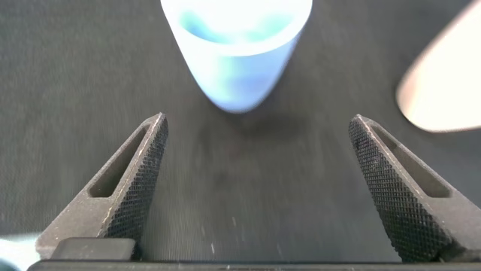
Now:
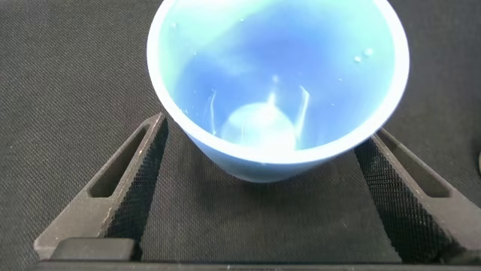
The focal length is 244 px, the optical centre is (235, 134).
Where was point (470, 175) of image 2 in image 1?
[387, 105]
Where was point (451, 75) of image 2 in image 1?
[379, 36]
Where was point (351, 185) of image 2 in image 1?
[303, 115]
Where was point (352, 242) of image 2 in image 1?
[303, 152]
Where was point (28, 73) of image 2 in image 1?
[48, 41]
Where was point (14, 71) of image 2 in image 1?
[36, 39]
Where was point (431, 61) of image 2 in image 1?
[365, 25]
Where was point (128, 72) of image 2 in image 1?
[131, 39]
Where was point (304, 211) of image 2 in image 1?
[269, 133]
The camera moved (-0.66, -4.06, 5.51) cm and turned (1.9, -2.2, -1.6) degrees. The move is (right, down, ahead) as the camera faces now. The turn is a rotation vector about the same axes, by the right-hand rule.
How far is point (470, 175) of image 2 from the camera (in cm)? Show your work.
Same point in image 1: (387, 105)
Lens distortion: small
Corrected for the turn = (387, 105) rotated by (-1.9, 2.2, 1.6) degrees = (400, 117)
Shift in x = 400 - 470 = -70 px
Pixels from centre = 400 - 235 = 165 px
Depth = (focal length · move right - pixels from centre · move ahead) / shift = (244 · (-0.66) - 165 · 5.51) / (-70) = (-161.04 - 909.15) / (-70) = -1070.19 / (-70) = 15.3 cm
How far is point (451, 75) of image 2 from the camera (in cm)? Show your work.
Same point in image 1: (379, 36)
Lens distortion: small
Corrected for the turn = (379, 36) rotated by (-1.9, 2.2, 1.6) degrees = (393, 47)
Shift in x = 393 - 451 = -58 px
Pixels from centre = 393 - 235 = 158 px
Depth = (focal length · move right - pixels from centre · move ahead) / shift = (244 · (-0.66) - 158 · 5.51) / (-58) = (-161.04 - 870.58) / (-58) = -1031.62 / (-58) = 17.8 cm
